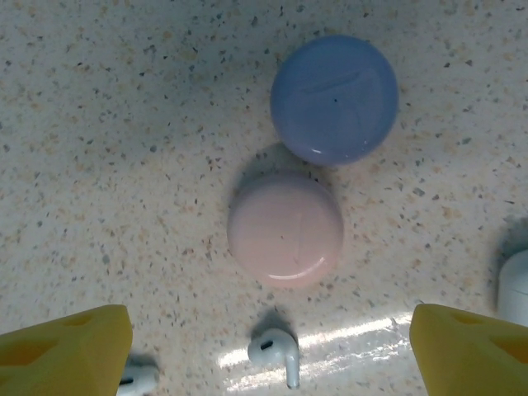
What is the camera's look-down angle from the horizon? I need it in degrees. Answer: 78°
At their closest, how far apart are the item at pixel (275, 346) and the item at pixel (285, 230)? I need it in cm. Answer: 2.7 centimetres
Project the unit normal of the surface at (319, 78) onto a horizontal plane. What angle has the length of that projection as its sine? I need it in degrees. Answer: 3°
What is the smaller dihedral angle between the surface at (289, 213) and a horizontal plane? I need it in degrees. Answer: 8°
